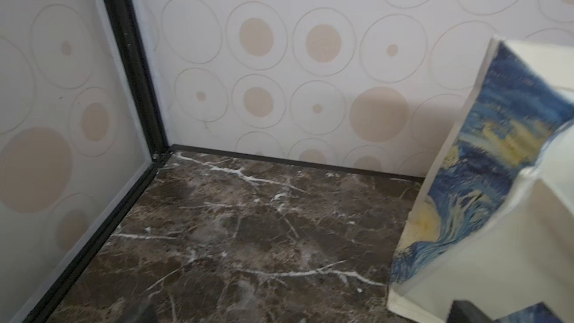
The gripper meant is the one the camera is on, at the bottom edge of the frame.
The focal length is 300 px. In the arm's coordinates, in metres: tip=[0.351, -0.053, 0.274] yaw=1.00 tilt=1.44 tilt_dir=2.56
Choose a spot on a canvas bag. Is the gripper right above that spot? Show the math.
Canvas bag: pixel (511, 251)
Going straight down, the gripper lands: below the picture
Gap right in the picture: about 0.140 m
Gap up in the picture: about 0.074 m
Picture right, in the arm's axes = (cos(yaw), sin(yaw)) = (cos(1.00), sin(1.00)) = (0.540, 0.841)
Picture up, in the arm's axes = (-sin(yaw), cos(yaw)) = (-0.841, 0.540)
Move = gap right * picture right + gap up * picture up = 0.140 * (0.540, 0.841) + 0.074 * (-0.841, 0.540) = (0.013, 0.158) m
New position = tip + move = (0.351, -0.053) + (0.013, 0.158) = (0.364, 0.105) m
Length of the move = sqrt(0.013^2 + 0.158^2) = 0.159 m
Lined up (within 0.02 m)? 0.159 >= 0.02, so no
